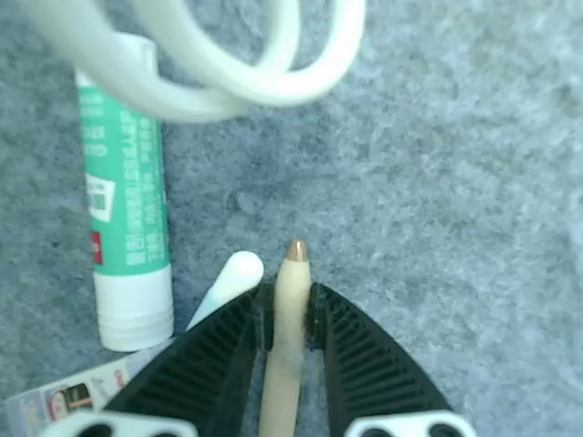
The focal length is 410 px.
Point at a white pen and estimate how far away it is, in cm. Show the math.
Location: (232, 274)
Edge pixels: (186, 327), (257, 256)
Span in the image = √((257 − 186)² + (327 − 256)²) = 100 px
Real span ≈ 3.0 cm
Depth = focal length × real span ÷ span in the image = 410 × 3.0 ÷ 100 = 12.3 cm
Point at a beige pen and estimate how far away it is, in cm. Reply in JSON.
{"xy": [290, 264], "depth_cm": 11.7}
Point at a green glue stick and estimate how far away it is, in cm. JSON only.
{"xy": [123, 209], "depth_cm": 10.4}
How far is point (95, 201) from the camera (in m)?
0.105
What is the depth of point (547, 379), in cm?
12.2
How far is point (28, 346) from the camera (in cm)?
13.4
